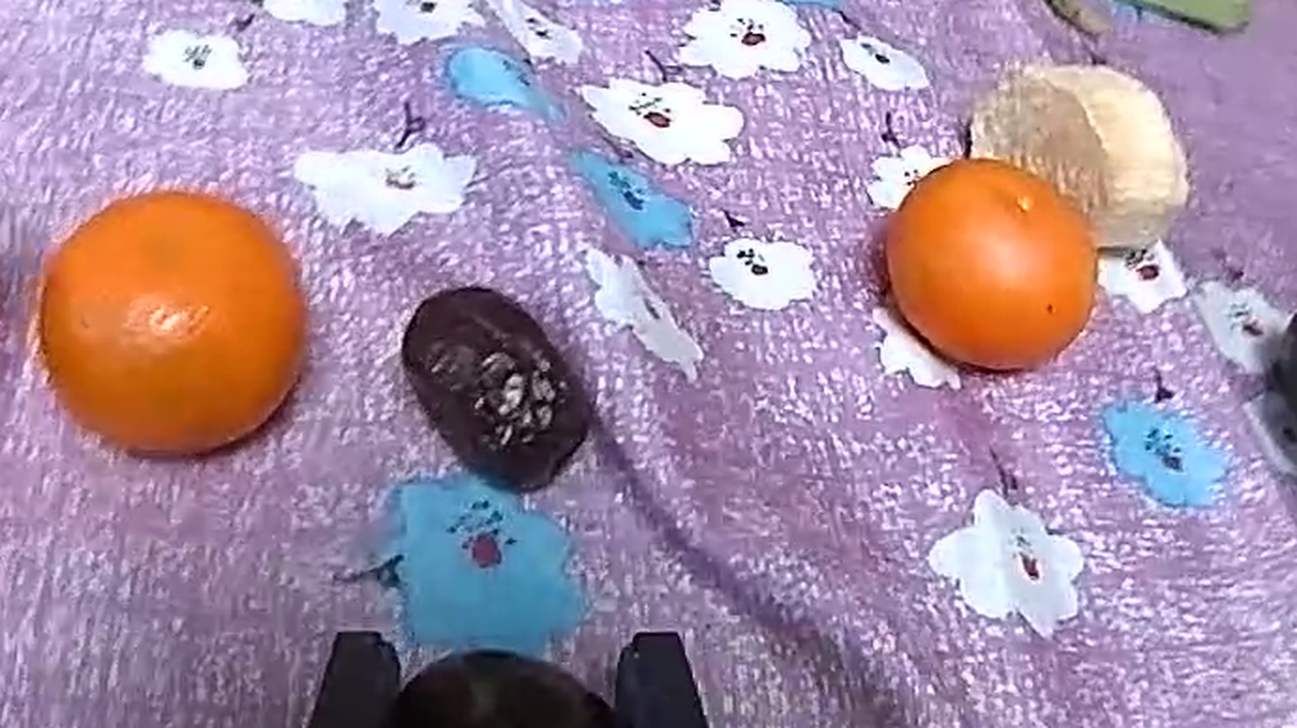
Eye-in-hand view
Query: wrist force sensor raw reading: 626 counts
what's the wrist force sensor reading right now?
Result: 626 counts
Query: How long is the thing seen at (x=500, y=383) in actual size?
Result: ~28mm.
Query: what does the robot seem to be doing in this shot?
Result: It looks like it's picking up or sorting food items laid out on a cloth.
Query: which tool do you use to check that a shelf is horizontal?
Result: A spirit level
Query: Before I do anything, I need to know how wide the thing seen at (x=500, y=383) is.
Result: ~19mm.
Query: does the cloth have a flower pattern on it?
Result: Yes, it does.
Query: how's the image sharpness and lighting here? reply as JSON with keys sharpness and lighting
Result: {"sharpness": "a bit soft", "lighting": "bright"}
